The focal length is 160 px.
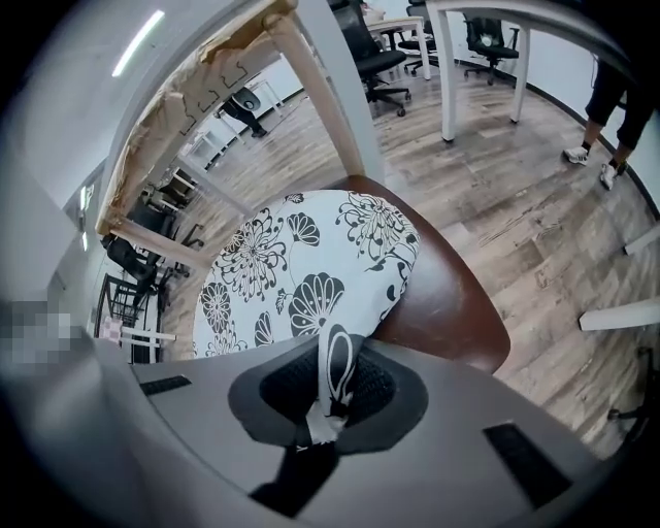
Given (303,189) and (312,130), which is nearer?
(303,189)

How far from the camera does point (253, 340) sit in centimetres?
19.4

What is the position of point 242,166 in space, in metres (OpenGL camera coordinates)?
(-1.204, 1.290, -1.801)

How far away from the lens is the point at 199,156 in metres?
3.034

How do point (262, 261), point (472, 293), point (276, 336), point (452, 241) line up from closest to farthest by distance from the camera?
point (472, 293)
point (276, 336)
point (262, 261)
point (452, 241)

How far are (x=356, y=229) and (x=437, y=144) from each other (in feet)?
3.231

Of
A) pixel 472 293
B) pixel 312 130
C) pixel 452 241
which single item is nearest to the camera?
pixel 472 293

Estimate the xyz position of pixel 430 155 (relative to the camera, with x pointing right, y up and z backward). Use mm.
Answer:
(543, 570, -669)

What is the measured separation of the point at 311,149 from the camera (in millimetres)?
1153

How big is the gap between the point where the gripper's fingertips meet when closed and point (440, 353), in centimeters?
11.7

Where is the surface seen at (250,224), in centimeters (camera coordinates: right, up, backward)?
(-13.8, 6.2, -24.8)

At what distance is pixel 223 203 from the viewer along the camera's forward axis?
157.8 cm

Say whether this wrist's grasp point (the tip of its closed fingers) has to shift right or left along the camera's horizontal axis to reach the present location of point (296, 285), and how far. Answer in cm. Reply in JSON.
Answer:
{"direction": "left", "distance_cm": 3.6}

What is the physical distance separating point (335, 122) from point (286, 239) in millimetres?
179

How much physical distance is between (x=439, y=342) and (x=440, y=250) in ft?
0.317

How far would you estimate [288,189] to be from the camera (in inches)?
41.71

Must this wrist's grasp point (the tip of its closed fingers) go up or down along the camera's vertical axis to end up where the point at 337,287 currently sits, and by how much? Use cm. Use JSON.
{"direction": "up", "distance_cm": 2.3}

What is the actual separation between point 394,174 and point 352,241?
75.5 centimetres

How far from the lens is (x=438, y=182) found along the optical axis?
60.7 cm

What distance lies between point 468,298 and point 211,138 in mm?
5348

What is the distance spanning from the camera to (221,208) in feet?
5.069

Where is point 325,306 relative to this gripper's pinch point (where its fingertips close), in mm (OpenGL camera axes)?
(1, 1, -65)

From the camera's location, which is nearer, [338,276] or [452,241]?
[338,276]

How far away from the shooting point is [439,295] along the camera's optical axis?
0.444 ft

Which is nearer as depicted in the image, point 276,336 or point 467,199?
point 276,336

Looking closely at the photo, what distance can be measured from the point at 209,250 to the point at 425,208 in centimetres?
174.0

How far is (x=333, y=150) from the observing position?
1.018 m
